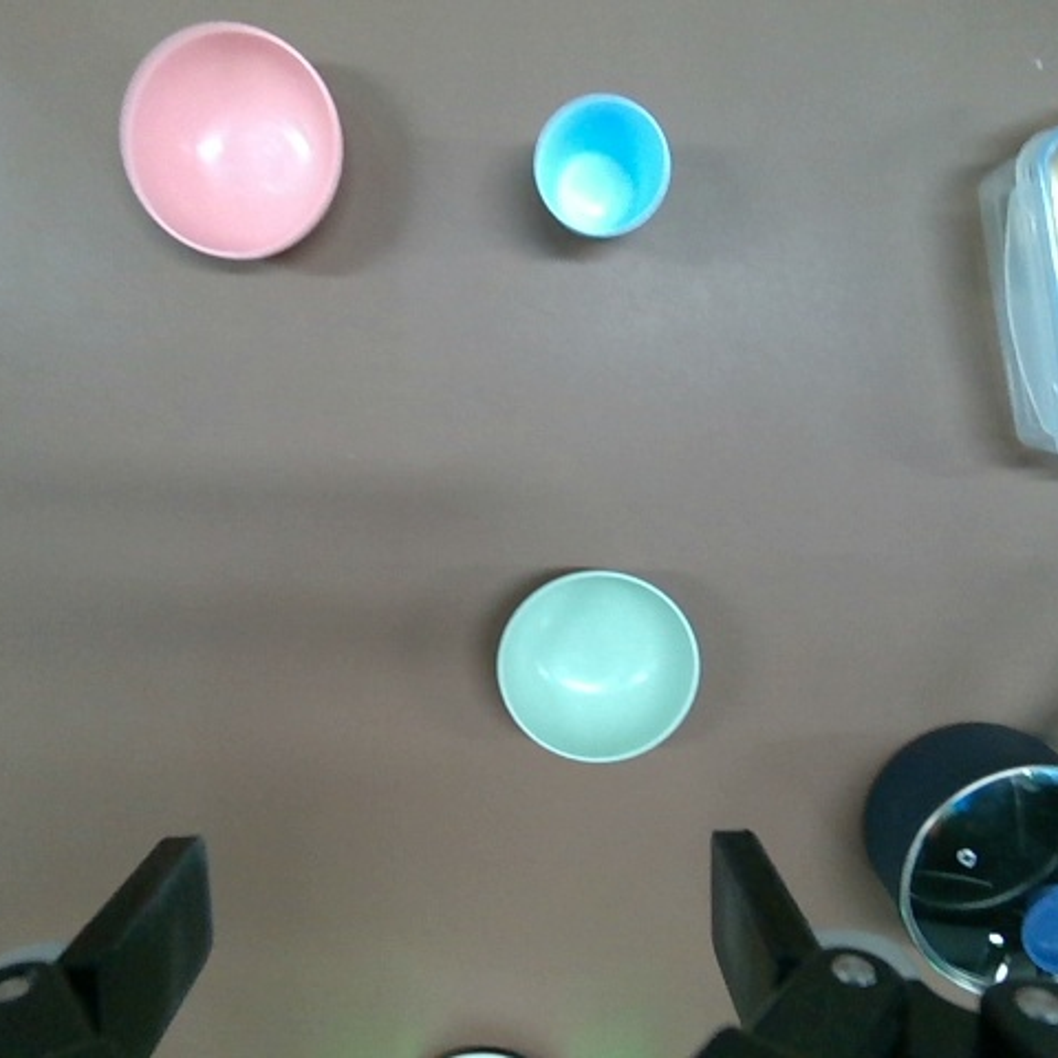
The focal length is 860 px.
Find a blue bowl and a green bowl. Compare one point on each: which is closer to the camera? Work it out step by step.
Blue bowl: pixel (605, 153), depth ≈ 54.4 cm
Green bowl: pixel (598, 655), depth ≈ 61.3 cm
Depths: 54.4 < 61.3
Answer: blue bowl
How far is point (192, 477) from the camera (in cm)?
60.8
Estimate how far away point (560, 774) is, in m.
0.641
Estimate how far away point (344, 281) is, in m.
0.579
